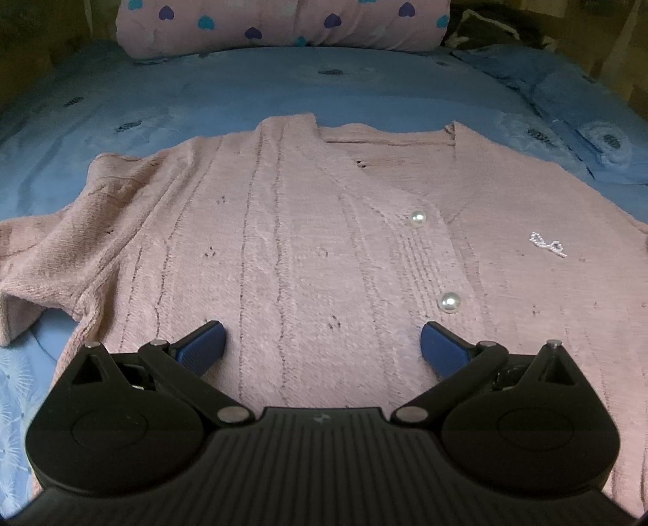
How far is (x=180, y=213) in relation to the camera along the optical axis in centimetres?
20.6

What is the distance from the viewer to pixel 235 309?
0.526 feet

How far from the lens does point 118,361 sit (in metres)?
0.08

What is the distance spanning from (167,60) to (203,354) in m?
0.82

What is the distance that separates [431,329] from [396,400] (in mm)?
38

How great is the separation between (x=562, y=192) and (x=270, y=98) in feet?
1.26

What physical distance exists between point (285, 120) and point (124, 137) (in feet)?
0.72

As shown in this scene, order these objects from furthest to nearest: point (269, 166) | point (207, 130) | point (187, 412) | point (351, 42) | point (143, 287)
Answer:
1. point (351, 42)
2. point (207, 130)
3. point (269, 166)
4. point (143, 287)
5. point (187, 412)

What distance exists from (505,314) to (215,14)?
78.5 cm

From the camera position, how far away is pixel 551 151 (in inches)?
13.03

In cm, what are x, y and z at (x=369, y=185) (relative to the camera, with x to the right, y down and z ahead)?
(3.6, -5.3, 23.1)

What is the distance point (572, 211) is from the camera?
0.759ft

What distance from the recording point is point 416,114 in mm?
346

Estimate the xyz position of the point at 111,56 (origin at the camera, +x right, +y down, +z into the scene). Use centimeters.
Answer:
(-85.5, -79.2, 78.7)

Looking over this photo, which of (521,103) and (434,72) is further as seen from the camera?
(434,72)

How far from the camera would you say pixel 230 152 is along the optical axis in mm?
253

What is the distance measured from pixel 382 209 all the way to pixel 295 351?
0.12 m

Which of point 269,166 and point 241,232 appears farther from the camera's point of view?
point 269,166

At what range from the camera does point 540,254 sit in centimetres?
19.5

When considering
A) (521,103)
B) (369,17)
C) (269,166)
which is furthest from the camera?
(369,17)

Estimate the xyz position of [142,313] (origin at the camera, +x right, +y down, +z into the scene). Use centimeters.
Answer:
(-10.7, 3.5, 15.4)

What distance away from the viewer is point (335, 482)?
41 mm

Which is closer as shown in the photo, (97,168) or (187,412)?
(187,412)
